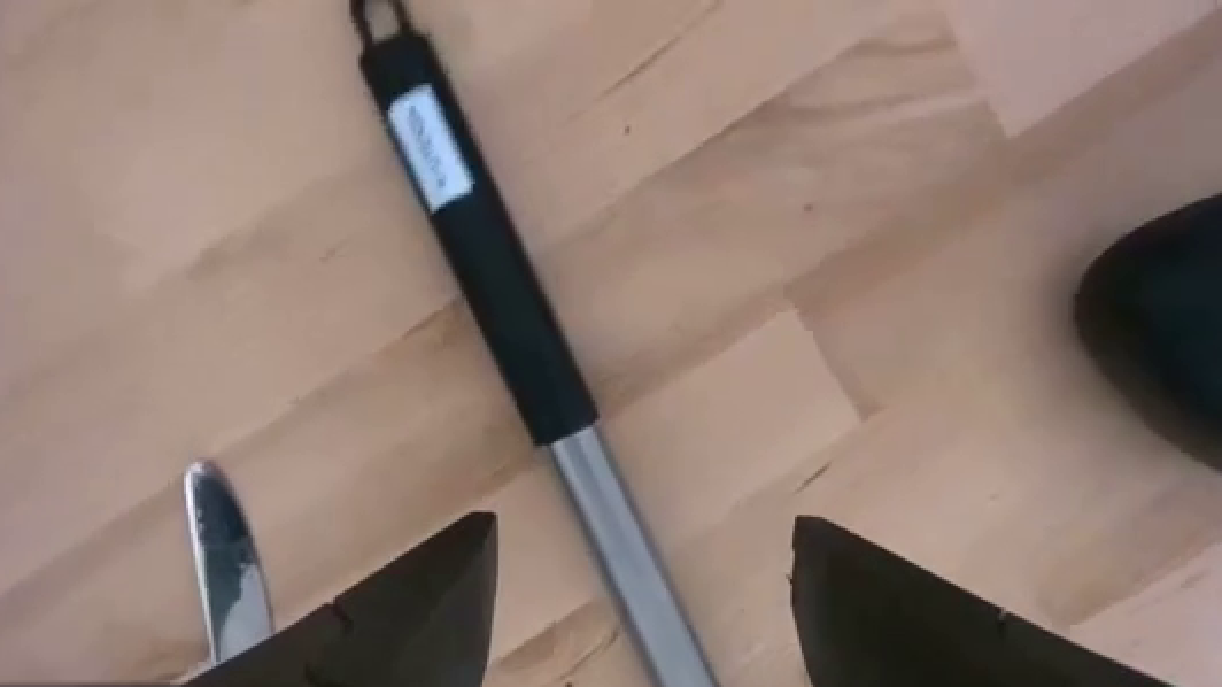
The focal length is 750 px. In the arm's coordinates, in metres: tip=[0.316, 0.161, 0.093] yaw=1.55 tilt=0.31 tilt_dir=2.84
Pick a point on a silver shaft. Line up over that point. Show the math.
Silver shaft: at (616, 529)
Where the gripper would land: (598, 469)
Offset right in the image ≈ 0.005 m
Offset up in the image ≈ -0.016 m
Image right, in the arm's axes = (cos(yaw), sin(yaw)) = (cos(1.55), sin(1.55)) = (0.021, 1.000)
Image up, in the arm's axes = (-sin(yaw), cos(yaw)) = (-1.000, 0.021)
Move = offset right × image right + offset up × image up = 0.005 × (0.021, 1.000) + (-0.016) × (-1.000, 0.021) = (0.016, 0.005) m
Goal = tip + move = (0.316, 0.161) + (0.016, 0.005) = (0.332, 0.166) m
Distance to move = √(0.016² + 0.005²) = 0.017 m
Lined up before moving (within 0.02 m)? 0.017 < 0.02, so yes
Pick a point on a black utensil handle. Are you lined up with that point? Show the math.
Black utensil handle: at (405, 79)
Where the gripper would land: (598, 469)
Offset right in the image ≈ -0.048 m
Offset up in the image ≈ 0.097 m
Image right, in the arm's axes = (cos(yaw), sin(yaw)) = (cos(1.55), sin(1.55)) = (0.021, 1.000)
Image up, in the arm's axes = (-sin(yaw), cos(yaw)) = (-1.000, 0.021)
Move = offset right × image right + offset up × image up = -0.048 × (0.021, 1.000) + 0.097 × (-1.000, 0.021) = (-0.098, -0.046) m
Goal = tip + move = (0.316, 0.161) + (-0.098, -0.046) = (0.218, 0.115) m
Distance to move = √((-0.098)² + (-0.046)²) = 0.108 m
Lined up (within 0.02 m)? 0.108 ≥ 0.02, so no
